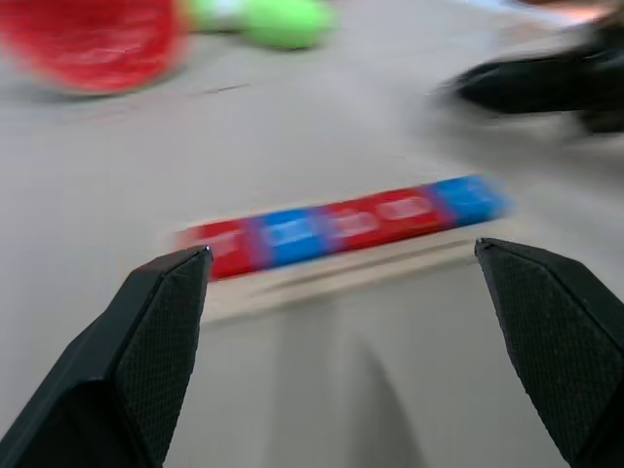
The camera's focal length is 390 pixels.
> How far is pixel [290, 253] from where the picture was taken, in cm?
17.3 cm.
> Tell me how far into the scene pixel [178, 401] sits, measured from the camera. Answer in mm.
75 mm.
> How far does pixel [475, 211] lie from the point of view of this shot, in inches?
7.9 in.
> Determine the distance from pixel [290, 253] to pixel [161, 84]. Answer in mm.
229 mm.
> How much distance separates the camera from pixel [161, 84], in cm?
31.8 cm.
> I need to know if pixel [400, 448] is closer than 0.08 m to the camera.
Nope.
